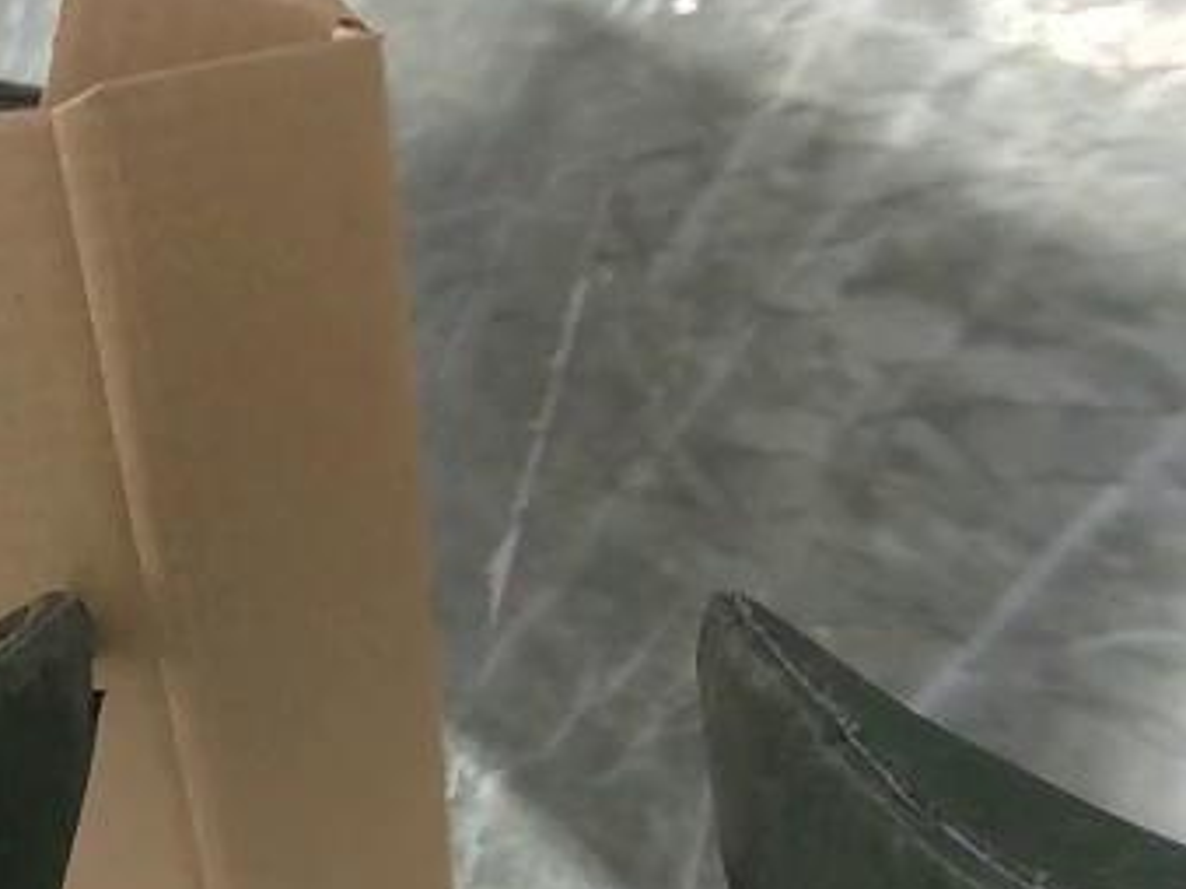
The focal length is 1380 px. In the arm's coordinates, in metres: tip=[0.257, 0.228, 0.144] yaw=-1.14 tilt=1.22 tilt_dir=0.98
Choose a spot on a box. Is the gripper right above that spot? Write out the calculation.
Box: at (103, 320)
Going straight down, the gripper lands at: (1077, 593)
Gap right in the picture ≈ -0.015 m
Gap up in the picture ≈ 0.032 m
Picture right, in the arm's axes = (cos(yaw), sin(yaw)) = (cos(-1.14), sin(-1.14)) = (0.418, -0.909)
Picture up, in the arm's axes = (-sin(yaw), cos(yaw)) = (0.909, 0.418)
Move = gap right * picture right + gap up * picture up = -0.015 * (0.418, -0.909) + 0.032 * (0.909, 0.418) = (0.023, 0.027) m
Goal = tip + move = (0.257, 0.228) + (0.023, 0.027) = (0.280, 0.255) m
Distance to move = sqrt(0.023^2 + 0.027^2) = 0.035 m
Lined up (within 0.02 m)? 0.035 >= 0.02, so no
